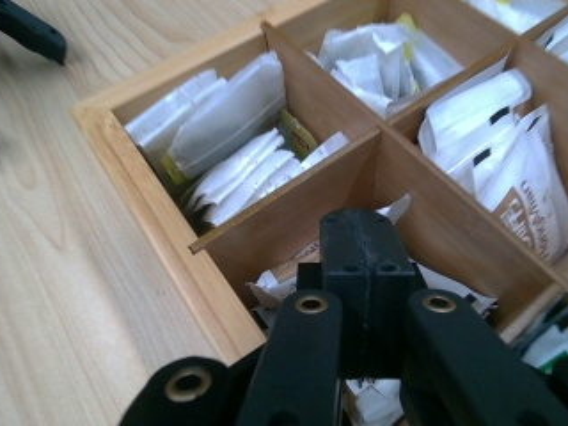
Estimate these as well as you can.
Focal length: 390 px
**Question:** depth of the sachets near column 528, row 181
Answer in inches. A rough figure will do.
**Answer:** It's 5 inches away.

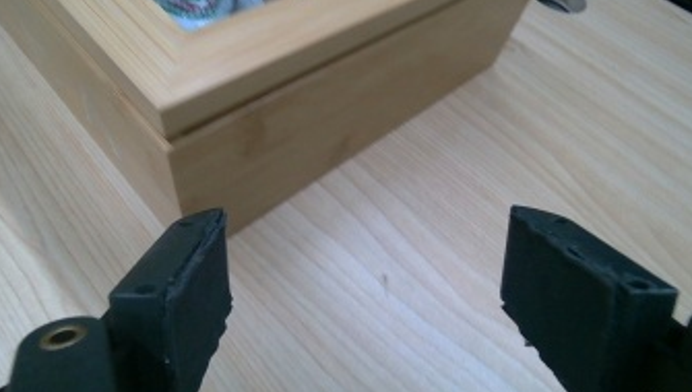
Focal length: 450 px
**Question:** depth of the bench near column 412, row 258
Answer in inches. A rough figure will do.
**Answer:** It's 8 inches away.

